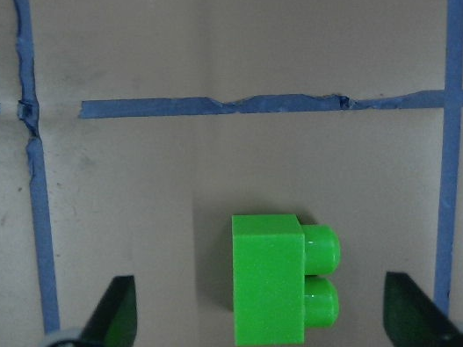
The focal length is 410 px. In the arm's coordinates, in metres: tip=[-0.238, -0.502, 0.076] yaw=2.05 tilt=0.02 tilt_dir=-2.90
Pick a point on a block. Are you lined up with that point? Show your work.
Block: pixel (283, 278)
Spot straight below the gripper: (250, 238)
Error right in the image ≈ 0.017 m
Error up in the image ≈ -0.021 m
Image right, in the arm's axes = (cos(yaw), sin(yaw)) = (cos(2.05), sin(2.05)) = (-0.461, 0.887)
Image up, in the arm's axes = (-sin(yaw), cos(yaw)) = (-0.887, -0.461)
Move = error right × image right + error up × image up = 0.017 × (-0.461, 0.887) + (-0.021) × (-0.887, -0.461) = (0.011, 0.025) m
Target = tip + move = (-0.238, -0.502) + (0.011, 0.025) = (-0.227, -0.477) m
Distance to move = √(0.011² + 0.025²) = 0.027 m
Lined up (within 0.02 m)? 0.027 ≥ 0.02, so no
